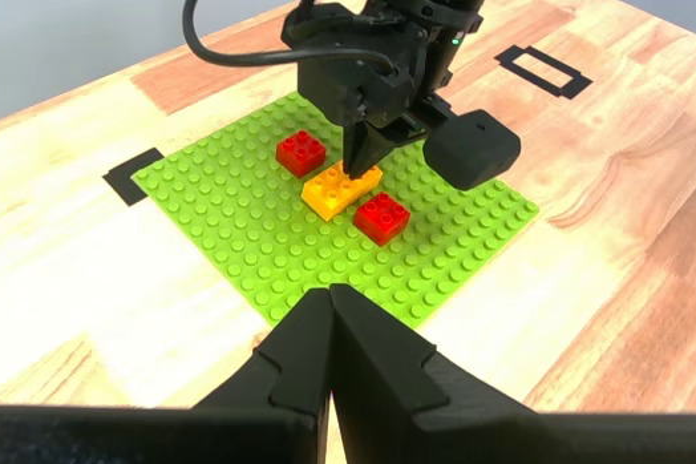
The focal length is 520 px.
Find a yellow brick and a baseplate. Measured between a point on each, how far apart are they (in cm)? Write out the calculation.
Yellow brick: at (328, 192), depth ≈ 41.8 cm
Baseplate: at (225, 189), depth ≈ 44.5 cm
Offset in the image plane ≈ 8.6 cm
Depth offset = 44.5 − 41.8 = 2.7 cm
Straight-line distance = √(offset in the image plane² + depth offset²) = √(8.6² + 2.7²) = 9.0 cm
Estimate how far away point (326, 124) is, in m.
0.506
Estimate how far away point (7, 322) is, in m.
0.355
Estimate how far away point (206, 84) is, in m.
0.541
